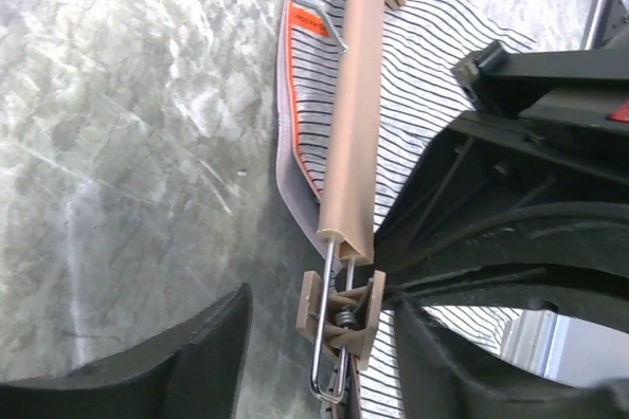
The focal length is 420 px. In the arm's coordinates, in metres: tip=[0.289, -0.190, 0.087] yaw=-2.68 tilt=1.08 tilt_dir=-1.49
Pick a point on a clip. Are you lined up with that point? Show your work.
Clip: at (345, 310)
Spot straight below the gripper: (321, 298)
Error right in the image ≈ 0.007 m
Error up in the image ≈ -0.004 m
Image right, in the arm's axes = (cos(yaw), sin(yaw)) = (cos(-2.68), sin(-2.68)) = (-0.895, -0.445)
Image up, in the arm's axes = (-sin(yaw), cos(yaw)) = (0.445, -0.895)
Move = error right × image right + error up × image up = 0.007 × (-0.895, -0.445) + (-0.004) × (0.445, -0.895) = (-0.008, 0.000) m
New position = tip + move = (0.289, -0.190) + (-0.008, 0.000) = (0.281, -0.190) m
Length of the move = √((-0.008)² + 0.000²) = 0.008 m
Lined up (within 0.02 m)? 0.008 < 0.02, so yes
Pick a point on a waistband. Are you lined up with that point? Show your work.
Waistband: at (291, 172)
Spot straight below the gripper: (321, 298)
Error right in the image ≈ 0.028 m (measured parallel to the ground, though from here the point appears left of the landing spot)
Error up in the image ≈ 0.067 m
Image right, in the arm's axes = (cos(yaw), sin(yaw)) = (cos(-2.68), sin(-2.68)) = (-0.895, -0.445)
Image up, in the arm's axes = (-sin(yaw), cos(yaw)) = (0.445, -0.895)
Move = error right × image right + error up × image up = 0.028 × (-0.895, -0.445) + 0.067 × (0.445, -0.895) = (0.005, -0.072) m
New position = tip + move = (0.289, -0.190) + (0.005, -0.072) = (0.294, -0.262) m
Length of the move = √(0.005² + (-0.072)²) = 0.072 m
Lined up (within 0.02 m)? 0.072 ≥ 0.02, so no
